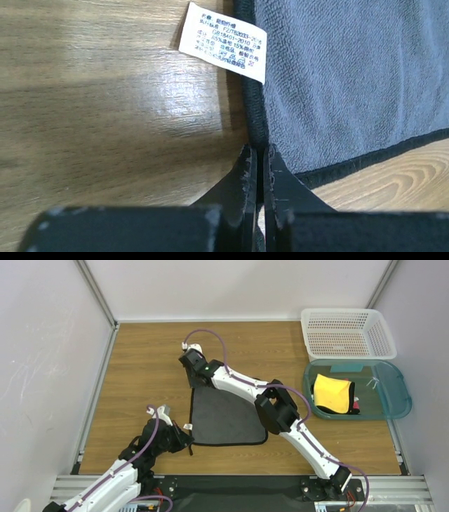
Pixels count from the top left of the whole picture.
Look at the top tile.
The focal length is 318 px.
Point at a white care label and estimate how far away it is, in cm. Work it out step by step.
Position in the image: (223, 42)
Edge pixels: (183, 25), (266, 58)
Apparent size = √((266 − 183)² + (58 − 25)²) = 89 px
Physical size ≈ 3.7 cm
Distance from the camera = focal length × physical size / apparent size = 318 × 3.7 / 89 = 13.2 cm
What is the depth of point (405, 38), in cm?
20.9
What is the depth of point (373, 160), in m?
0.21
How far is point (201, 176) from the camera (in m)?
0.14
